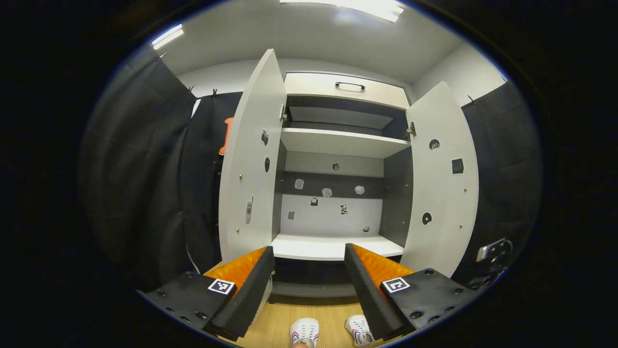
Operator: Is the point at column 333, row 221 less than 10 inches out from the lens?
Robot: No.
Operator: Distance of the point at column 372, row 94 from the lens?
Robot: It's about 54.3 centimeters away.
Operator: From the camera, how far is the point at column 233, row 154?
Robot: Depth: 21.5 centimeters.
